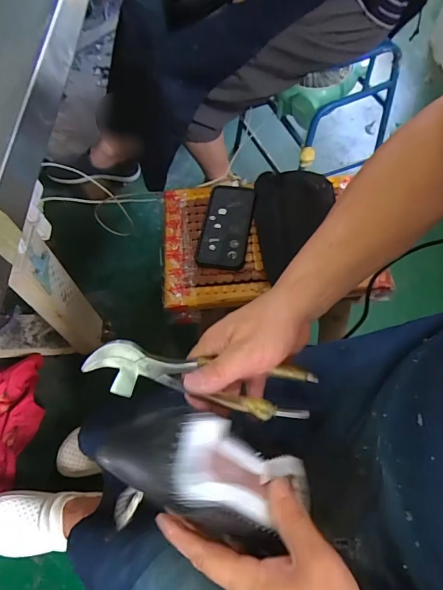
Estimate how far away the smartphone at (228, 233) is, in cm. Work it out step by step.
Edges: (232, 186), (218, 269)
Physical size across the line of sight ~ 14.3 cm
Size in pixels = sqrt((232 - 218)**2 + (269 - 186)**2) = 84 px
Focal length ~ 390 px
Depth = focal length * physical size / size in pixels = 390 * 14.3 / 84 = 66.4 cm
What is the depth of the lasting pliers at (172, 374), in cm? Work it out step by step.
Edges: (97, 349), (316, 383)
Physical size across the line of sight ~ 19.1 cm
Size in pixels = sqrt((316 - 97)**2 + (383 - 349)**2) = 222 px
Depth = focal length * physical size / size in pixels = 390 * 19.1 / 222 = 33.6 cm
